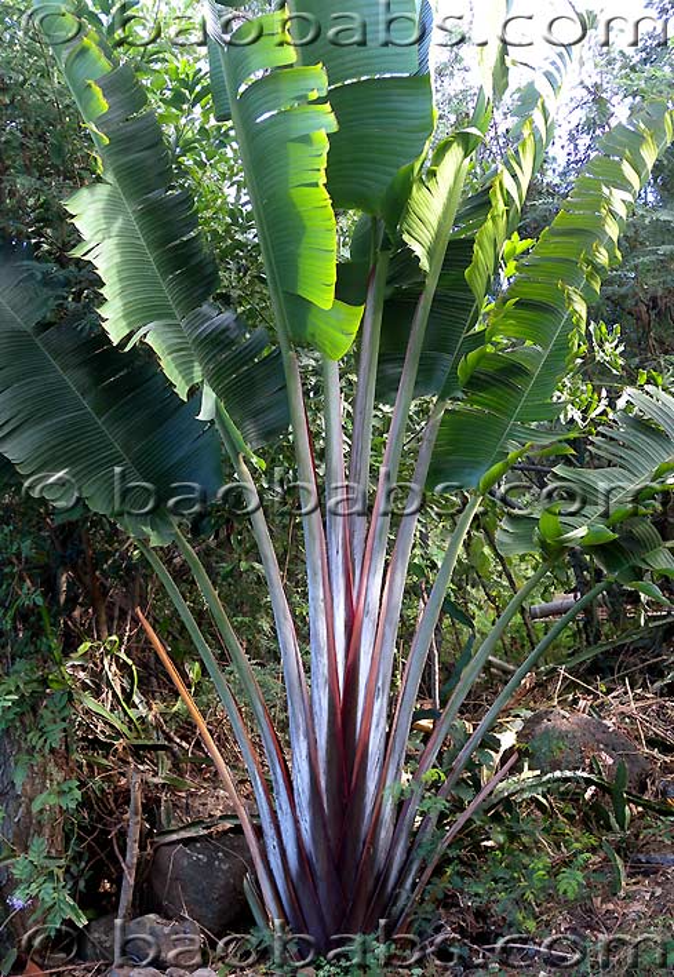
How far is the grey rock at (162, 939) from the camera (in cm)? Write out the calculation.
Opposite edges: (123, 943), (202, 942)
Actual size ≈ 34.9 cm
Apparent size = sqrt((202 - 123)^2 + (943 - 942)^2) = 79 px
Focal length ≈ 900 px
Depth = focal length * actual size / apparent size = 900 * 34.9 / 79 = 397.6 cm
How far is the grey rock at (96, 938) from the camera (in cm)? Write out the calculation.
Opposite edges: (100, 917), (98, 961)
Actual size ≈ 20.6 cm
Apparent size = sqrt((100 - 98)^2 + (961 - 917)^2) = 44 px
Depth = focal length * actual size / apparent size = 900 * 20.6 / 44 = 421.4 cm
